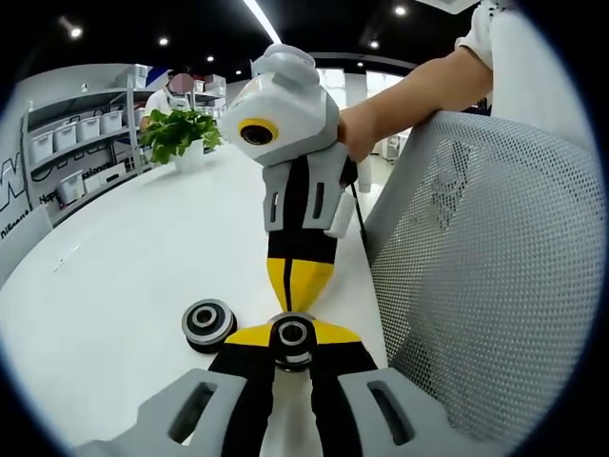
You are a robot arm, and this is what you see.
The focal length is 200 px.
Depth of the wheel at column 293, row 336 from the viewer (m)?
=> 0.124 meters
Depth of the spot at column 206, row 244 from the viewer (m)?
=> 0.249 meters
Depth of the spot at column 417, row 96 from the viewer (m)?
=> 0.169 meters
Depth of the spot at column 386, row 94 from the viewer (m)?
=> 0.183 meters
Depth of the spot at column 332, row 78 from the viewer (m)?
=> 4.223 meters
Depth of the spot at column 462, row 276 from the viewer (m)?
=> 0.115 meters
